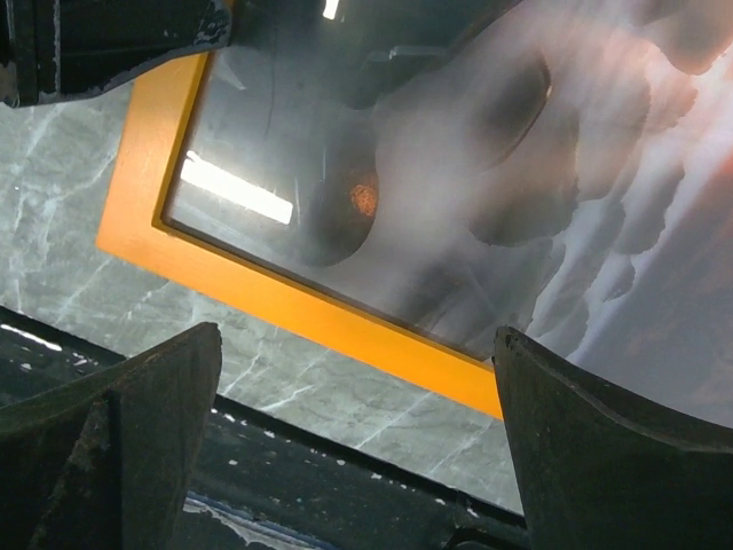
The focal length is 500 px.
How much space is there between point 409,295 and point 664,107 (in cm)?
12.3

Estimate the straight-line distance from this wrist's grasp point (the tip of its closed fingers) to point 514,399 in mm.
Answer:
49

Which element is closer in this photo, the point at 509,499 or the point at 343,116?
the point at 343,116

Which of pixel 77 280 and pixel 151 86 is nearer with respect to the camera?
pixel 151 86

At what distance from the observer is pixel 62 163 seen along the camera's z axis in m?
0.219

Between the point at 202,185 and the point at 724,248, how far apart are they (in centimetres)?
21.9

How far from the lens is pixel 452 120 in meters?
0.191

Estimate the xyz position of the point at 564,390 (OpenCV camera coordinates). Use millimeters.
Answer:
(37, 22, 92)

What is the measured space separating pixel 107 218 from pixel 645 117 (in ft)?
0.709

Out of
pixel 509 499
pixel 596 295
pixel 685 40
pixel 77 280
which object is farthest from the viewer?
pixel 509 499

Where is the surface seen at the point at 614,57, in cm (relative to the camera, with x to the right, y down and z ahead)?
(9.0, -7.9, 17.7)

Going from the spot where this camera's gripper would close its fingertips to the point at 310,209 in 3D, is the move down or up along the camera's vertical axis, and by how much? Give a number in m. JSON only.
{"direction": "up", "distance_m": 0.046}

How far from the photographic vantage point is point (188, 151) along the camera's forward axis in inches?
7.95

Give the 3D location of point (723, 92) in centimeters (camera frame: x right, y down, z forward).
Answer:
(13.1, -6.7, 17.8)

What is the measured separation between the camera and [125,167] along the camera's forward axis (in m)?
0.197

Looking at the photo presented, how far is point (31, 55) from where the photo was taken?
0.358 ft

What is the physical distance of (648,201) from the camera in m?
0.195

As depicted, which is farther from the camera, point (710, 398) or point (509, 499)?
point (509, 499)

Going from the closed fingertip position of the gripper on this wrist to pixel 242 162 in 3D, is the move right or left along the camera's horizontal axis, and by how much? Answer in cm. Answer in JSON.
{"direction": "left", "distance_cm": 4.8}

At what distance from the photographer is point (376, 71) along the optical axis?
187 mm

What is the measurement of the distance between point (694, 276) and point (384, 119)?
0.477 ft

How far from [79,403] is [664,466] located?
0.292ft

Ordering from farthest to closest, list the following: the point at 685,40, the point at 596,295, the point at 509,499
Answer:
the point at 509,499, the point at 596,295, the point at 685,40

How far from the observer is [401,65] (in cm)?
18.6

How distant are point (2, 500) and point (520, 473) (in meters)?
0.103

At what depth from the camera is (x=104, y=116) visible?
21.0 cm

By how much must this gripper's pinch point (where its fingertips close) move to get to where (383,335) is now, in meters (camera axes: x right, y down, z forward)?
(0.011, 0.008, 0.068)
